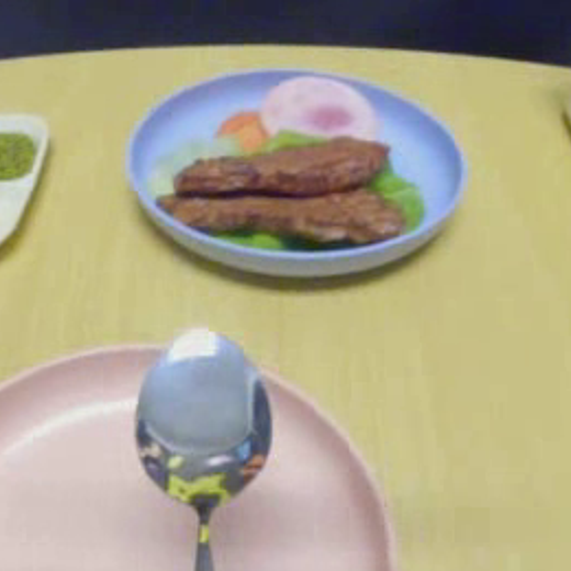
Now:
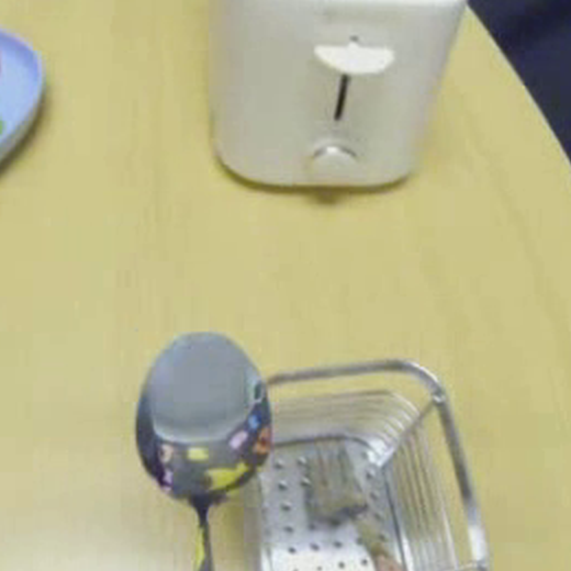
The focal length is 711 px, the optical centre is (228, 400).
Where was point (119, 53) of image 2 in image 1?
[497, 132]
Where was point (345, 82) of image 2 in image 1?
out of view
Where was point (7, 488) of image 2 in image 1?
out of view
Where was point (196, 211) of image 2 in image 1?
out of view
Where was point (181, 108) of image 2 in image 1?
out of view
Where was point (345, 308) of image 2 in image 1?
out of view
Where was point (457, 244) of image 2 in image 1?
out of view
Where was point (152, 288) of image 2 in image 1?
out of view
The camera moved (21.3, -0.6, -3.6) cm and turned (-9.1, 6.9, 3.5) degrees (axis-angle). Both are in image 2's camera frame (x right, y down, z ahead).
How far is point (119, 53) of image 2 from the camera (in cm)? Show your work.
Match in image 1: (497, 132)
Lens distortion: too large to triangulate
Depth ≈ 48.7 cm
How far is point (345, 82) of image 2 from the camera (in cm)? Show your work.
Match in image 1: out of view, so can't triangulate
Depth ≈ 32.8 cm
